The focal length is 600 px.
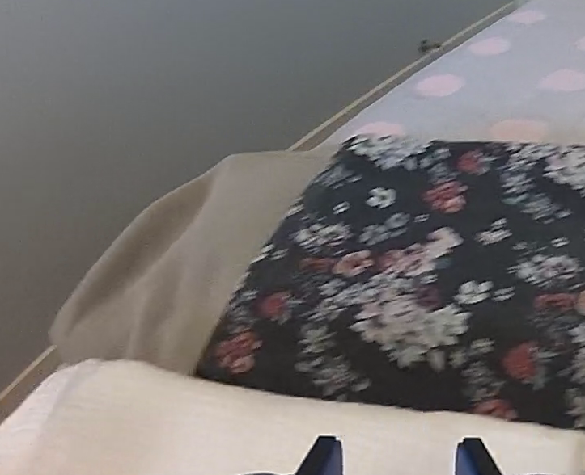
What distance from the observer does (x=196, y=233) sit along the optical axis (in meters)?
0.517

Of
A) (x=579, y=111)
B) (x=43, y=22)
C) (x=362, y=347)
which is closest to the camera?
(x=362, y=347)

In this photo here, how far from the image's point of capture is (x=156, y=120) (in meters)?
1.536

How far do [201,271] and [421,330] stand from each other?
0.732ft

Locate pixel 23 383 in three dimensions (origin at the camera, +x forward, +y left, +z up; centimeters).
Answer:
(141.9, 69.7, -34.3)

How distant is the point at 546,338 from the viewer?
0.920 ft

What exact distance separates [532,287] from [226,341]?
0.174m

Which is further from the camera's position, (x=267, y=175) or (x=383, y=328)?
(x=267, y=175)

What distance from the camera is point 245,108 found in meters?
1.718

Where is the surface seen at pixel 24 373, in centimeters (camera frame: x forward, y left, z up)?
(142.1, 69.0, -31.9)

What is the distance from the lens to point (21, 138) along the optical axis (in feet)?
4.279

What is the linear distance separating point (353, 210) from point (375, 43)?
172.7 centimetres

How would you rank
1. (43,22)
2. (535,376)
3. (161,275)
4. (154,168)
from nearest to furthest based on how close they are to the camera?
(535,376), (161,275), (43,22), (154,168)

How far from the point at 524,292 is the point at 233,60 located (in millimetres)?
1465

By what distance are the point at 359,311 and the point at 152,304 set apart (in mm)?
206

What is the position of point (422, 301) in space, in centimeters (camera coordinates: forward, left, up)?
(32.4, -7.0, -3.4)

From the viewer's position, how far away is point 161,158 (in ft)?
5.168

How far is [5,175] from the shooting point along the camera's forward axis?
129.9 cm

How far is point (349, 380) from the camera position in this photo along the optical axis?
0.302 m

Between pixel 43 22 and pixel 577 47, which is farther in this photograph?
pixel 43 22

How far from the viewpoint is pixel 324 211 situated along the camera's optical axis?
0.408 meters

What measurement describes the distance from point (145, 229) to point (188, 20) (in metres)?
1.128

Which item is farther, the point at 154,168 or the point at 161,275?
the point at 154,168
